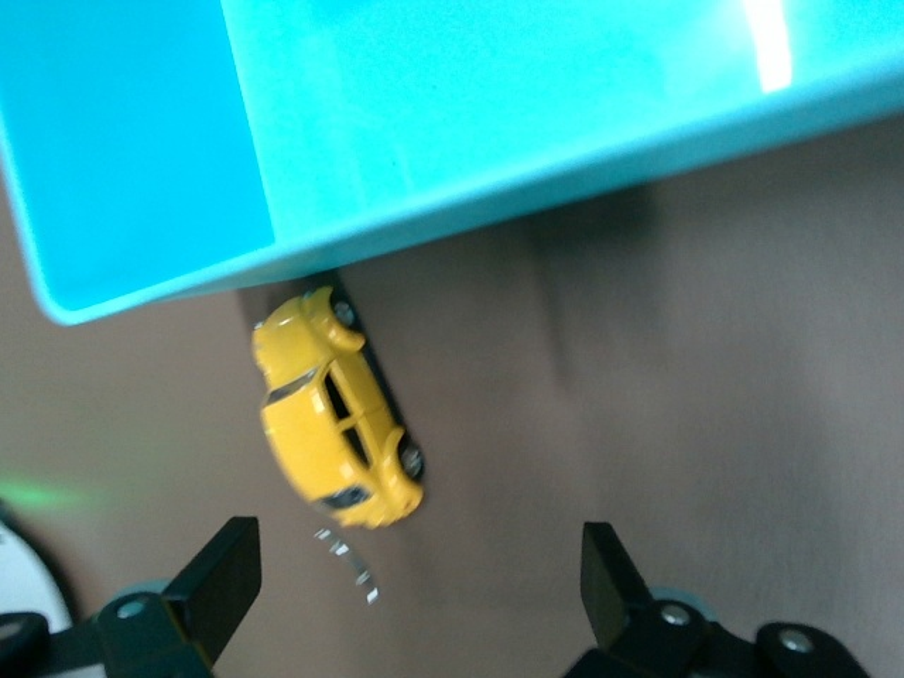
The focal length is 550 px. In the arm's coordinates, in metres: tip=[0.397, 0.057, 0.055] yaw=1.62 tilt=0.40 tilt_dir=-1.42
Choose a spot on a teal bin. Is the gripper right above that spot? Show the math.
Teal bin: at (195, 147)
Going straight down, the gripper lands at: (496, 472)
Gap right in the image ≈ -0.116 m
Gap up in the image ≈ 0.137 m
Image right, in the arm's axes = (cos(yaw), sin(yaw)) = (cos(1.62), sin(1.62)) = (-0.049, 0.999)
Image up, in the arm's axes = (-sin(yaw), cos(yaw)) = (-0.999, -0.049)
Move = gap right × image right + gap up × image up = -0.116 × (-0.049, 0.999) + 0.137 × (-0.999, -0.049) = (-0.131, -0.123) m
Target = tip + move = (0.397, 0.057) + (-0.131, -0.123) = (0.266, -0.066) m
Length of the move = √((-0.131)² + (-0.123)²) = 0.180 m
Lined up (within 0.02 m)? 0.180 ≥ 0.02, so no
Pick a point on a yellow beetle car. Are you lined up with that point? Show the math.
Yellow beetle car: at (341, 445)
Going straight down, the gripper lands at: (496, 472)
Gap right in the image ≈ -0.053 m
Gap up in the image ≈ 0.017 m
Image right, in the arm's axes = (cos(yaw), sin(yaw)) = (cos(1.62), sin(1.62)) = (-0.049, 0.999)
Image up, in the arm's axes = (-sin(yaw), cos(yaw)) = (-0.999, -0.049)
Move = gap right × image right + gap up × image up = -0.053 × (-0.049, 0.999) + 0.017 × (-0.999, -0.049) = (-0.014, -0.054) m
Target = tip + move = (0.397, 0.057) + (-0.014, -0.054) = (0.383, 0.003) m
Length of the move = √((-0.014)² + (-0.054)²) = 0.056 m
Lined up (within 0.02 m)? 0.056 ≥ 0.02, so no
